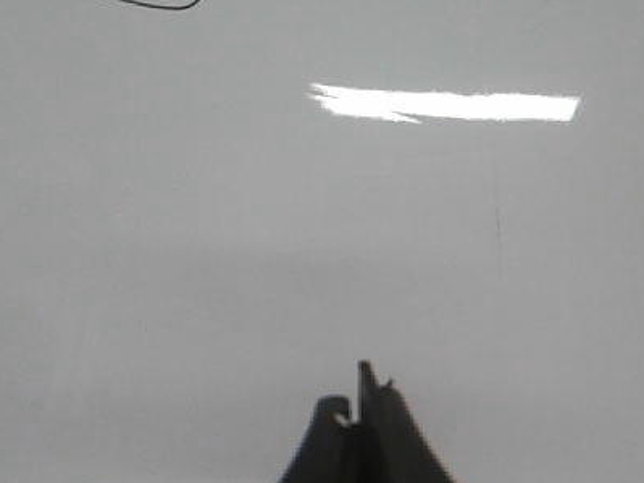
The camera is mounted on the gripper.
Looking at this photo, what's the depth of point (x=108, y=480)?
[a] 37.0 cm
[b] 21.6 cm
a
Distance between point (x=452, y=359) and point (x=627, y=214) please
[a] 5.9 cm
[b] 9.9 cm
b
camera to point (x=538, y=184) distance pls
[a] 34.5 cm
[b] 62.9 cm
a
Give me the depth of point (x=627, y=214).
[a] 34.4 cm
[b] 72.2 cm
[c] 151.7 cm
a
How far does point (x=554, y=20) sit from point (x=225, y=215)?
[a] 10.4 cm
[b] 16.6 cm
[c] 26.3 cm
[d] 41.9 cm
b
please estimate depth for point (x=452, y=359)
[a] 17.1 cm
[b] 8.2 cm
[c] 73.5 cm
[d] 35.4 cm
d
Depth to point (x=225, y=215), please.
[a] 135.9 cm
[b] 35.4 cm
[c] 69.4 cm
b
